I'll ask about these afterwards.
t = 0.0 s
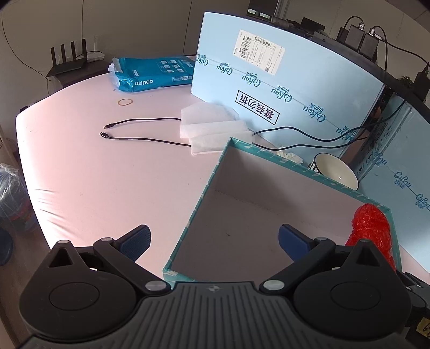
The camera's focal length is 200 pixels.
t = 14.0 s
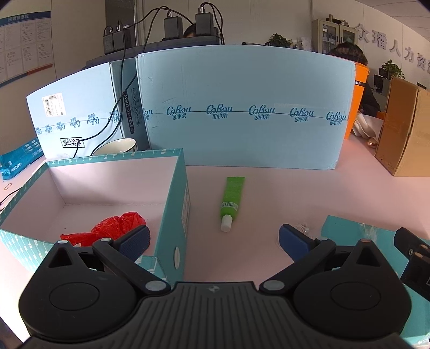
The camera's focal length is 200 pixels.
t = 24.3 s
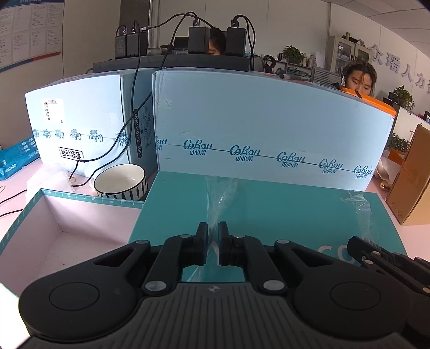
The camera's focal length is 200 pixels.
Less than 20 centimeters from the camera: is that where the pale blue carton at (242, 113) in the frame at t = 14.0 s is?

no

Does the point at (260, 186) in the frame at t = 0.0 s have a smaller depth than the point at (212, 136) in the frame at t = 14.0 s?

yes

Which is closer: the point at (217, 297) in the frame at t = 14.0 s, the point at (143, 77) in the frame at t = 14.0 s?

the point at (217, 297) in the frame at t = 14.0 s

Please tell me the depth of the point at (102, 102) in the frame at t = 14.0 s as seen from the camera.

approx. 40.6 centimeters

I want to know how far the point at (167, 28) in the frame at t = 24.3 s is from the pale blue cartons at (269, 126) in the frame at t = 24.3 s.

approx. 406.7 centimeters

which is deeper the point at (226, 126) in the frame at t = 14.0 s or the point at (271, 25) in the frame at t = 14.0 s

the point at (271, 25) in the frame at t = 14.0 s

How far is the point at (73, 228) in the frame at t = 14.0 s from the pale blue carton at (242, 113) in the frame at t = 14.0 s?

approx. 41.1 centimeters

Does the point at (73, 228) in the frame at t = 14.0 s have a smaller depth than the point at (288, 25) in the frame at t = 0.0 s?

yes

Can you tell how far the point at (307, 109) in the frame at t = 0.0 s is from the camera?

approx. 37.4 centimeters

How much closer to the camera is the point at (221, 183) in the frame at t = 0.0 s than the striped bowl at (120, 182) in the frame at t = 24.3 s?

7.5 centimeters

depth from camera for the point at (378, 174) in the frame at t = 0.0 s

approx. 31.8 centimeters

